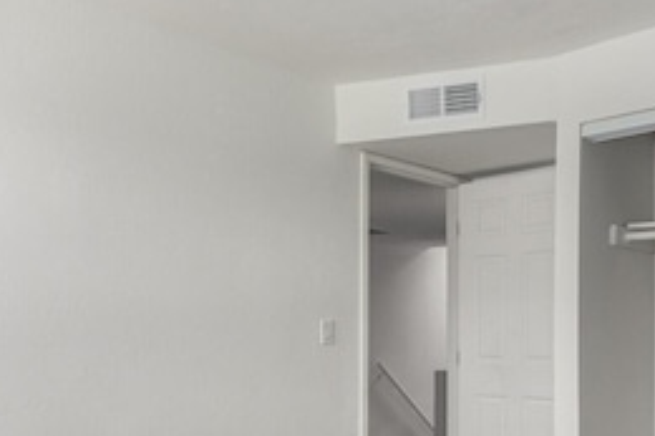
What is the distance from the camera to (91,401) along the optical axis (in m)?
3.04

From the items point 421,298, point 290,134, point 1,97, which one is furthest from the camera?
point 421,298

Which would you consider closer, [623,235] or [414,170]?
[623,235]

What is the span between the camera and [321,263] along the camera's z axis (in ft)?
12.6

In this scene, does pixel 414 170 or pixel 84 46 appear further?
pixel 414 170

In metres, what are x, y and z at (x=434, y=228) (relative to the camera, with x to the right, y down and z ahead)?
(1.02, 0.10, 7.34)

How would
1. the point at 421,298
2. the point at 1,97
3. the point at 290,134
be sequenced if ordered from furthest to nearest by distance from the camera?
the point at 421,298 > the point at 290,134 > the point at 1,97

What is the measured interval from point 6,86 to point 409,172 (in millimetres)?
2043

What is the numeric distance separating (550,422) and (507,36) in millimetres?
2031

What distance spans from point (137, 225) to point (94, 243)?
0.19 meters

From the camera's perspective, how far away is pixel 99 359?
3.08 metres

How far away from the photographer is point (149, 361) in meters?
3.21

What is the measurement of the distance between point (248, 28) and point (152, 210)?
811 millimetres

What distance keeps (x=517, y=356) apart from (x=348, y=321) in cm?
101

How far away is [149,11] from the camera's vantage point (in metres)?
3.25

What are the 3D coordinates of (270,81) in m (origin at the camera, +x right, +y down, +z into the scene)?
(-0.22, -0.59, 3.76)

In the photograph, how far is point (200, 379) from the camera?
132 inches

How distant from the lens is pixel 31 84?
3.06 meters

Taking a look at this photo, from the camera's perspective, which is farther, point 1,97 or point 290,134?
point 290,134

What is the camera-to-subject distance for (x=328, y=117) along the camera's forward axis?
3985 mm

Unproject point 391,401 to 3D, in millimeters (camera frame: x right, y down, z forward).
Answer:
(670, 1899, 7982)

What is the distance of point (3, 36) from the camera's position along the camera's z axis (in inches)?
119

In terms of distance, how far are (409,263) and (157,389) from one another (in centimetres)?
589
